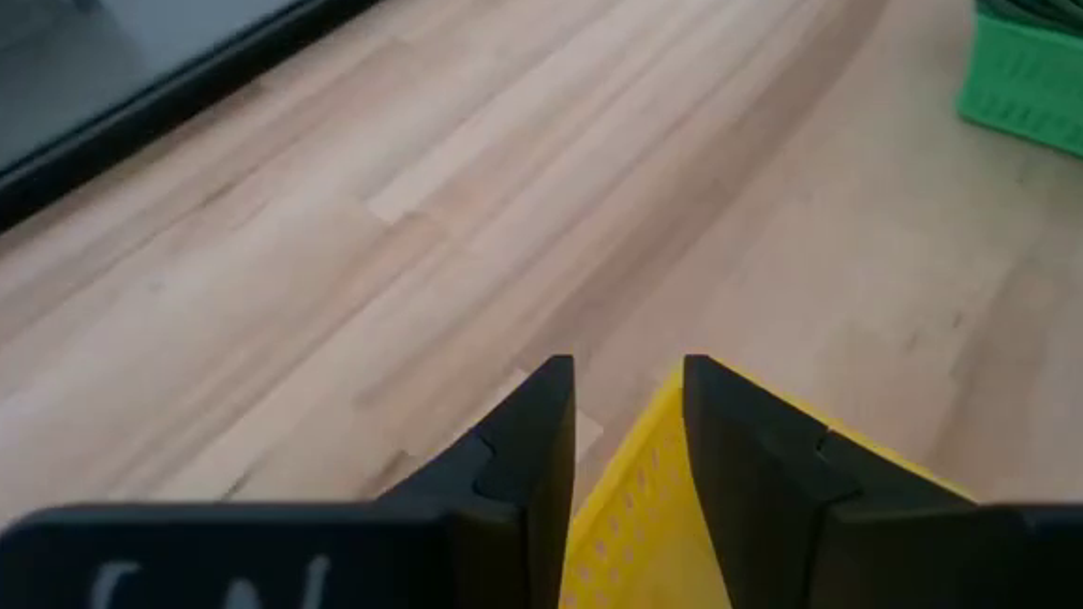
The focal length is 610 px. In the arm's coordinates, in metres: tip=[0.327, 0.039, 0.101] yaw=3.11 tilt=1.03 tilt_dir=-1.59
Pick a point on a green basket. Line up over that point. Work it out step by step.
Green basket: pixel (1080, 79)
Spot straight below the gripper: (624, 495)
Error right in the picture: about 0.197 m
Error up in the picture: about 0.168 m
Picture right, in the arm's axes = (cos(yaw), sin(yaw)) = (cos(3.11), sin(3.11)) = (-1.000, 0.032)
Picture up, in the arm's axes = (-sin(yaw), cos(yaw)) = (-0.032, -1.000)
Move = error right * picture right + error up * picture up = 0.197 * (-1.000, 0.032) + 0.168 * (-0.032, -1.000) = (-0.202, -0.162) m
New position = tip + move = (0.327, 0.039) + (-0.202, -0.162) = (0.125, -0.123) m
Length of the move = sqrt((-0.202)^2 + (-0.162)^2) = 0.259 m
Lined up already (within 0.02 m)? 0.259 >= 0.02, so no
